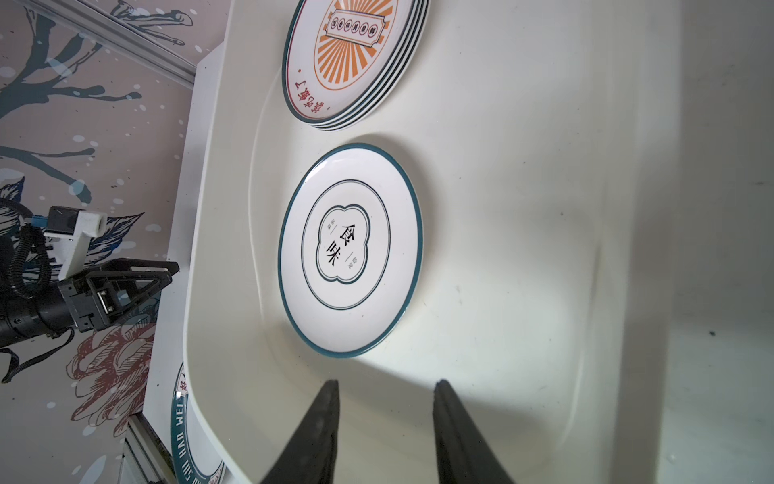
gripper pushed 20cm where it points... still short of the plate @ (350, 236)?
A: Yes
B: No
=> B
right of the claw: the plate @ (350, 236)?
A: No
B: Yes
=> A
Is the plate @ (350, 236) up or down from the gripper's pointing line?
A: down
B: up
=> A
